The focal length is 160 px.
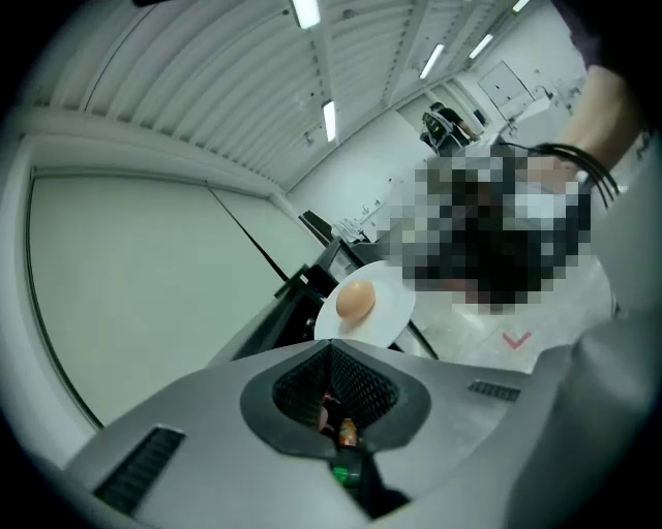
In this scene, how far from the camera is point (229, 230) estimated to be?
143.0 cm

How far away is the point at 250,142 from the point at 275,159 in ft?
2.942

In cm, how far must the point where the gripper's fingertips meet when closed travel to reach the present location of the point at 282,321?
16.6

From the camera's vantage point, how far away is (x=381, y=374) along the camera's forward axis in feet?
0.207

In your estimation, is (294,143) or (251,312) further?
(294,143)

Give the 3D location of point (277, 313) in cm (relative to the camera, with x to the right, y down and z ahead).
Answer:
(-8.8, 8.2, 24.9)

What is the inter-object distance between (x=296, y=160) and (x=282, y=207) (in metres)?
1.237

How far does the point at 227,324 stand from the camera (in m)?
0.806

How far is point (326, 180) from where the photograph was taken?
3848 millimetres

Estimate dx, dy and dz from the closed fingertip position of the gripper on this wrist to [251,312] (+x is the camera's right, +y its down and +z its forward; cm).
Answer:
(-57.1, 29.2, 92.8)

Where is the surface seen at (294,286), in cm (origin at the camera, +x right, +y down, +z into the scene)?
(-7.9, 4.9, 34.2)

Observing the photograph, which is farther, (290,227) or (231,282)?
(290,227)

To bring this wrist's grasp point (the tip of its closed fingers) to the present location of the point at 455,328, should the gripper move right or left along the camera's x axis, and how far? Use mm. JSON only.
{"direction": "right", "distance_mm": 957}

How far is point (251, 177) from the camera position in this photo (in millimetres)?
2417

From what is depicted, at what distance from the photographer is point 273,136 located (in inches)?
82.26

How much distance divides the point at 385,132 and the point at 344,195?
2192 mm

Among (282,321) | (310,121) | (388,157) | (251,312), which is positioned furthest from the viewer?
(388,157)

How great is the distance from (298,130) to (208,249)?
8.961 feet

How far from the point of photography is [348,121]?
119.85 inches

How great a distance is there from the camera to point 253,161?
90.25 inches

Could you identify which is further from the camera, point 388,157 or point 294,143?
point 388,157

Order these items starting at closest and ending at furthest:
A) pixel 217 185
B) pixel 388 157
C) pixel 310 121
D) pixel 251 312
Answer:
pixel 251 312
pixel 217 185
pixel 310 121
pixel 388 157

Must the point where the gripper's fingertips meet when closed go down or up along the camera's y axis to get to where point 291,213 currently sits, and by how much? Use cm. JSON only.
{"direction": "up", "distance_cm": 117.4}

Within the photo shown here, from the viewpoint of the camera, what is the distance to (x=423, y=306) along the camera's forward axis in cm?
138.9

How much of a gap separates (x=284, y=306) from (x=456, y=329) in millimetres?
1315

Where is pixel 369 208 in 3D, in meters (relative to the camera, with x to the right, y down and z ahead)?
(1.056, -1.507, 3.962)

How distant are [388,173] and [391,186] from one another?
0.380m
